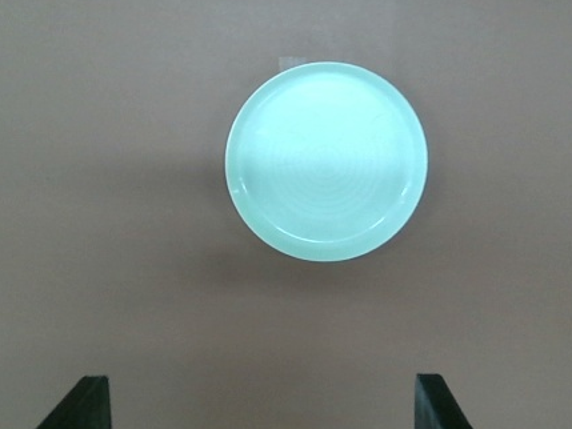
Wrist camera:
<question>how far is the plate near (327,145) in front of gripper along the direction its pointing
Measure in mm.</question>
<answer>326 millimeters</answer>
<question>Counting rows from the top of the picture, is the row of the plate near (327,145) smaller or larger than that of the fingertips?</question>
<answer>smaller</answer>
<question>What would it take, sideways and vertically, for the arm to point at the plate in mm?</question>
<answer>right by 40 millimeters, up by 76 millimeters</answer>
